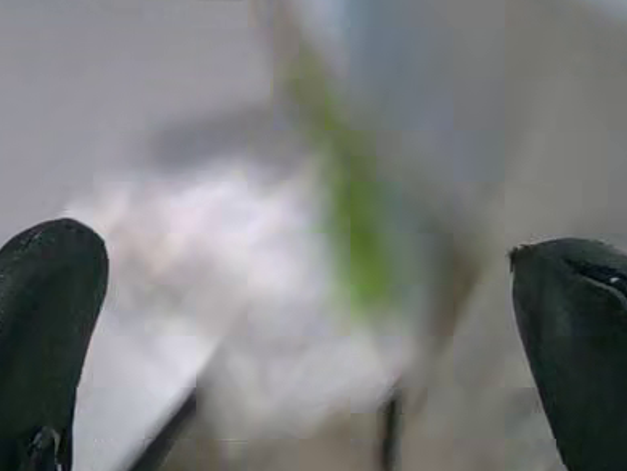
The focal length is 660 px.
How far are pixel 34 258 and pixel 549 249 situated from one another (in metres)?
0.071

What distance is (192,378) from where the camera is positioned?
29.0cm

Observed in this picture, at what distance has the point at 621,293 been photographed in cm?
8.0

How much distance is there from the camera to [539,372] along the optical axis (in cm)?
9.8

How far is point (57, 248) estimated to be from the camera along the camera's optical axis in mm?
84

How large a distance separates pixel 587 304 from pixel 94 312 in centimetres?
6.7

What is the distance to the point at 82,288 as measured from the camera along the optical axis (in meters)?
0.087

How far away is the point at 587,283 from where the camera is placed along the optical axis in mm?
85

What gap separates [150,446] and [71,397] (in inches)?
7.67

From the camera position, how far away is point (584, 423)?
0.086m

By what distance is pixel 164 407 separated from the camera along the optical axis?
0.278 metres

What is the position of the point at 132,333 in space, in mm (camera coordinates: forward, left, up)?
(308, 87, -47)

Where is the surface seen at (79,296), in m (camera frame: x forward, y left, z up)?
(0.086, 0.032, -0.008)

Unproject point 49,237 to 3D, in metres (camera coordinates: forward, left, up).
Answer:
(0.086, 0.036, 0.000)

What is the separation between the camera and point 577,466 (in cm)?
8.9
